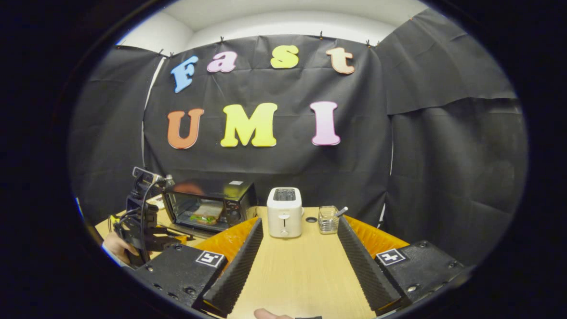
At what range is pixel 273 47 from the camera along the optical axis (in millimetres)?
842

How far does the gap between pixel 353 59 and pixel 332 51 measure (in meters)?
0.167

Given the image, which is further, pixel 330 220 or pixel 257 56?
pixel 257 56

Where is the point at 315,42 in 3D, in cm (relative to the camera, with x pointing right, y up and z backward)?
(21.2, 97.3, -80.9)

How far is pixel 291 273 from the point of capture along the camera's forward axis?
0.317 m

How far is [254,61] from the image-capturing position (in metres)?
0.871

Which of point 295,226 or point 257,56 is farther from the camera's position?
point 257,56

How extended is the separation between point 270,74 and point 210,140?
2.073 feet

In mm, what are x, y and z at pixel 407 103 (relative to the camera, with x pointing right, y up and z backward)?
(692, 361, -613)

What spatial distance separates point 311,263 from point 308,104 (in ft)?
2.965

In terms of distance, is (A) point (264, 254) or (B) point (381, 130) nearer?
(A) point (264, 254)

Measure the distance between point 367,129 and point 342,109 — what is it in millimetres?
214

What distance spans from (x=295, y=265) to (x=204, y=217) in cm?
41.7

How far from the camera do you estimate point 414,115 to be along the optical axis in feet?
1.904

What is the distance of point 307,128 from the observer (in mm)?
895

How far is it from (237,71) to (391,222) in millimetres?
1583

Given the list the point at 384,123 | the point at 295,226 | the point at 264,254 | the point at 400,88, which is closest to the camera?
the point at 264,254

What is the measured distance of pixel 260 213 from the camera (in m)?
0.741

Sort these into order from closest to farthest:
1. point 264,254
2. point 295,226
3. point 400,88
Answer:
point 264,254 < point 295,226 < point 400,88

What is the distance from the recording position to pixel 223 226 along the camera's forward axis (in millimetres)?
524

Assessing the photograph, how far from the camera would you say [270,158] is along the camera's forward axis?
3.072 feet

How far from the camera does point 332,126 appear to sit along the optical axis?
87.1 centimetres

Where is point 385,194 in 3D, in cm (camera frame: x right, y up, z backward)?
(70.0, -27.7, -88.0)
